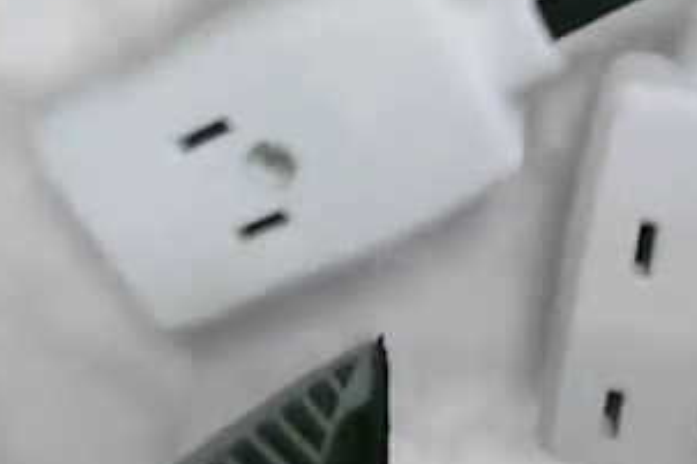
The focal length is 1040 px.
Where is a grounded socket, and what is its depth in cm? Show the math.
Pixel: (278, 139)
Endpoints: (90, 239), (534, 17)
Apparent span = √((534 − 90)² + (239 − 17)²) = 496 px
Actual span ≈ 5.9 cm
Depth = focal length × actual span ÷ apparent span = 1040 × 5.9 ÷ 496 = 12.4 cm
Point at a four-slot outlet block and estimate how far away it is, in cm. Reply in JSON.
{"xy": [691, 268], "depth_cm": 12.3}
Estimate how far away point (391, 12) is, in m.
0.115
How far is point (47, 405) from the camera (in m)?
0.155
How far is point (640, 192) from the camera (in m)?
0.121
